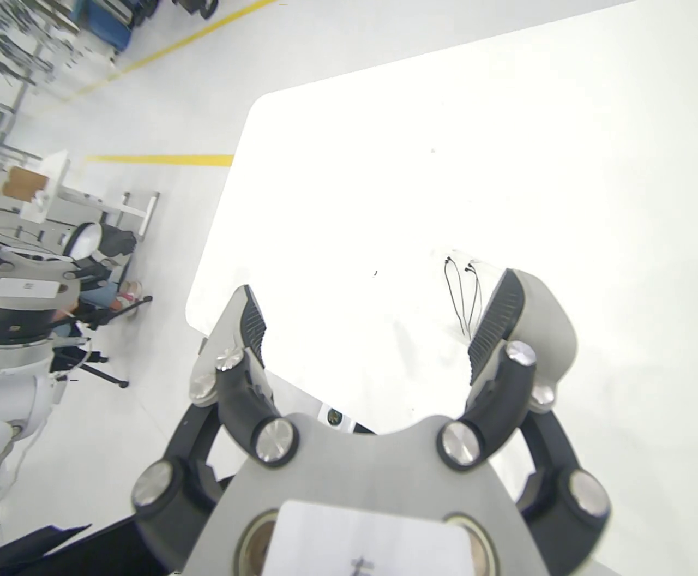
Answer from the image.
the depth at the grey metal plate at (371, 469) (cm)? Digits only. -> 5.3
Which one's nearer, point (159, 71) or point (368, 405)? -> point (368, 405)
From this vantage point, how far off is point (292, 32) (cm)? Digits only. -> 183.5
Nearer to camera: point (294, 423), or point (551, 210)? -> point (294, 423)
